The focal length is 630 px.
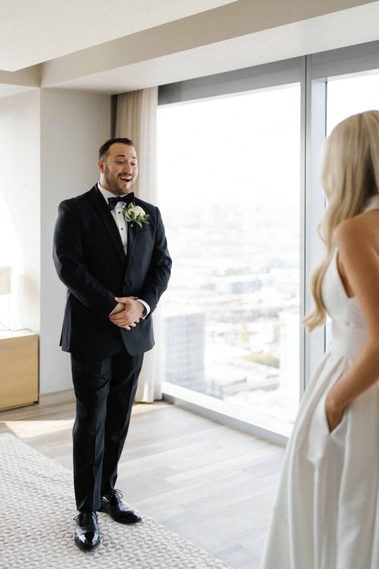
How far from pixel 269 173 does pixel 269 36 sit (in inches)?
45.4

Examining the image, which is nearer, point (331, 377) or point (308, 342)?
point (331, 377)

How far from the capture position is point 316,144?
3.93 meters

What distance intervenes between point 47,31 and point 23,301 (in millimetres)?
2622

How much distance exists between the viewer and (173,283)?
532 cm

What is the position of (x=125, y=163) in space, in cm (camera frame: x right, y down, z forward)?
(-31, -58, 299)

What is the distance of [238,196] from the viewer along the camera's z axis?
15.3ft

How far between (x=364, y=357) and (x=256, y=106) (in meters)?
3.24

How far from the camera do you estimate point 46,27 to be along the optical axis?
10.2ft

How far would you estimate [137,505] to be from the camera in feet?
10.9

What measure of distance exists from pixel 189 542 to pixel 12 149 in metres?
3.68

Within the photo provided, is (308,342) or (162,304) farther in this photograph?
(162,304)

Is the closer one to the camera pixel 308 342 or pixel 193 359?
pixel 308 342

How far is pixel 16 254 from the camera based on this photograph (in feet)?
17.6

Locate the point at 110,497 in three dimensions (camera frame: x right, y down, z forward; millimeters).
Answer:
(-400, 1069, 3154)

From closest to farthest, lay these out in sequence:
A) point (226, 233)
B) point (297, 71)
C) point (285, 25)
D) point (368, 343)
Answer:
point (368, 343) < point (285, 25) < point (297, 71) < point (226, 233)

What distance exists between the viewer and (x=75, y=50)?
372 cm

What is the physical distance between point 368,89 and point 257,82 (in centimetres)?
83

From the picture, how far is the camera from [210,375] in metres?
5.07

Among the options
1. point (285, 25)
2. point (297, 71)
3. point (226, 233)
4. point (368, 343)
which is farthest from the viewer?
point (226, 233)

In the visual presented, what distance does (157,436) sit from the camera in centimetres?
441

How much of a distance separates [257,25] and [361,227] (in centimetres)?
212

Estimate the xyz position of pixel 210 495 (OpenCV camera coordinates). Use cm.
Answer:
(12, 117, 346)
